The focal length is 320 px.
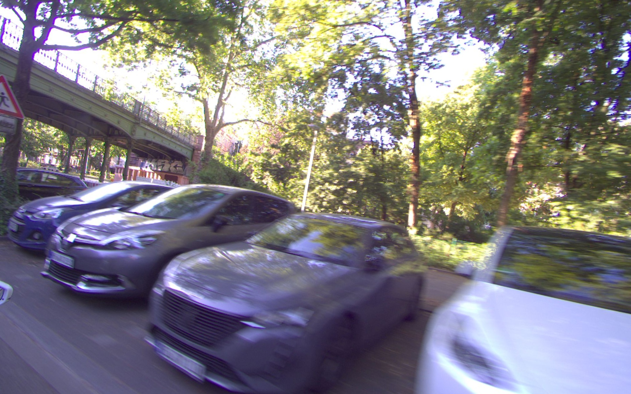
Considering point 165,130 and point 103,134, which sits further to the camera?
point 165,130

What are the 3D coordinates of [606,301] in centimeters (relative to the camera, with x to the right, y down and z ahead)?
(205, 66, 230)

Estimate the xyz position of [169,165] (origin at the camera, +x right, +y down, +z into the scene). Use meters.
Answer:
(-18.83, -4.92, 41.37)

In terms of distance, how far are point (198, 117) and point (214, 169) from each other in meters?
4.84

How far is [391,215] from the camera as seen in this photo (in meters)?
16.7

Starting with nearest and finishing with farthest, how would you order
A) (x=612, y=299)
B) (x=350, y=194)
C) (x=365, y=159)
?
(x=612, y=299) → (x=350, y=194) → (x=365, y=159)

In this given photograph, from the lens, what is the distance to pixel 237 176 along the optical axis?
2158 centimetres

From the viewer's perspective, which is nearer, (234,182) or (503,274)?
(503,274)

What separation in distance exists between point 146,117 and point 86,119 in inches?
168

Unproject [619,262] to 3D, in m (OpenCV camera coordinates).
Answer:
(3.74, 0.67, 4.02)

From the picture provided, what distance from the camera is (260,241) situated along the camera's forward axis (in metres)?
3.89

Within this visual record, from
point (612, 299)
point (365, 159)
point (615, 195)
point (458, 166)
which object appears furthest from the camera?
point (458, 166)

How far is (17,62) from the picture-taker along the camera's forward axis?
6899 mm

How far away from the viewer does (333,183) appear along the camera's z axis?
14.6 m

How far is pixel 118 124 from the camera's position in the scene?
79.1 ft

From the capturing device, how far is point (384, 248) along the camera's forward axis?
5055 mm

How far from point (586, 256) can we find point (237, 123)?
81.8 ft

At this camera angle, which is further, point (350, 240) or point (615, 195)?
point (615, 195)

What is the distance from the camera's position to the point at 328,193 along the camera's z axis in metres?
13.9

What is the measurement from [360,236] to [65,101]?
22.1 m

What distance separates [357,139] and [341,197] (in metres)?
3.36

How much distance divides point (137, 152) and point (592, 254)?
51837mm

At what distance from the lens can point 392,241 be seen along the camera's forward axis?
4.19 meters
